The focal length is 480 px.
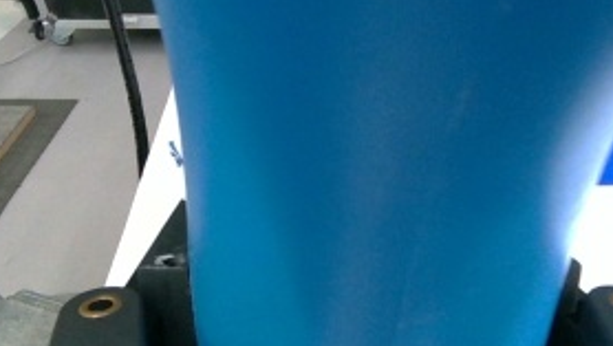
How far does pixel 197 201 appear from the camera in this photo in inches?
2.40

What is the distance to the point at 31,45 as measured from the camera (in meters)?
2.054

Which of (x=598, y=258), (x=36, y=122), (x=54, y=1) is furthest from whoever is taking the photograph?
(x=54, y=1)

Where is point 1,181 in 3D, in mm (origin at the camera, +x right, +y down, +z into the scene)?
(-892, 26, 1370)

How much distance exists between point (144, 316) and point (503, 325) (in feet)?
0.168

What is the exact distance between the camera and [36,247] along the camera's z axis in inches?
46.51

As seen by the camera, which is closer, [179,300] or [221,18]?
[221,18]

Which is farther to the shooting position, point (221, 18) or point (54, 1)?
point (54, 1)

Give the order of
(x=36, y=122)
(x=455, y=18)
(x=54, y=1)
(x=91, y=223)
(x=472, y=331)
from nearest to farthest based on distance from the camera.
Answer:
(x=455, y=18), (x=472, y=331), (x=91, y=223), (x=36, y=122), (x=54, y=1)

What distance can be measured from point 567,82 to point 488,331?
34 mm

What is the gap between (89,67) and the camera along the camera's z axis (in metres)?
1.907

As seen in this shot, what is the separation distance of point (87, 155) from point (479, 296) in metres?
1.576

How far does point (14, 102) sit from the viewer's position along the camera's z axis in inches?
67.02

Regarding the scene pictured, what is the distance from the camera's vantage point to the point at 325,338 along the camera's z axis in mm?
60

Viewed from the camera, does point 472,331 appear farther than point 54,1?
No

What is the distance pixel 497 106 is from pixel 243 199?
0.092 feet

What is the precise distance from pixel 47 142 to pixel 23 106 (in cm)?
21.7

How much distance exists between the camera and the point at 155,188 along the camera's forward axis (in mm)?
307

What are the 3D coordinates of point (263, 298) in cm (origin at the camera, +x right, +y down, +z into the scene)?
(-0.5, 1.6, 6.0)

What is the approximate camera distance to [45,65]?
191.8 centimetres

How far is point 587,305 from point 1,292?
1.277m

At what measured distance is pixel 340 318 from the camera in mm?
58

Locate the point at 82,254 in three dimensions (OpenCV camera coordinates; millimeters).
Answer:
(-555, 203, 1165)
